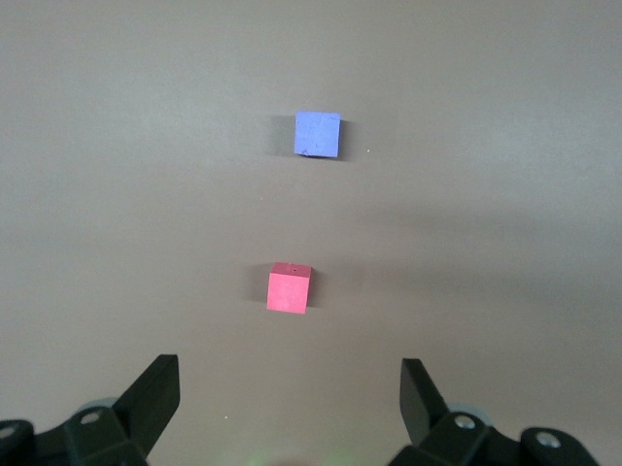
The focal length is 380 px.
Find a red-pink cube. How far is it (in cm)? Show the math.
Location: (288, 285)
Edge pixels: (285, 310), (291, 264)
Apparent span = √((291 - 285)² + (310 - 264)²) = 46 px
Real span ≈ 7.4 cm
Distance from the camera = focal length · real span / apparent span = 380 · 7.4 / 46 = 61.1 cm
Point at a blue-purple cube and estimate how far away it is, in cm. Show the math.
Location: (316, 140)
Edge pixels: (315, 155), (318, 111)
Apparent span = √((318 - 315)² + (155 - 111)²) = 44 px
Real span ≈ 5.9 cm
Distance from the camera = focal length · real span / apparent span = 380 · 5.9 / 44 = 51.0 cm
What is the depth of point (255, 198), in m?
0.60
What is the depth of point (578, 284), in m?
0.62
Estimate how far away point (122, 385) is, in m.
0.68
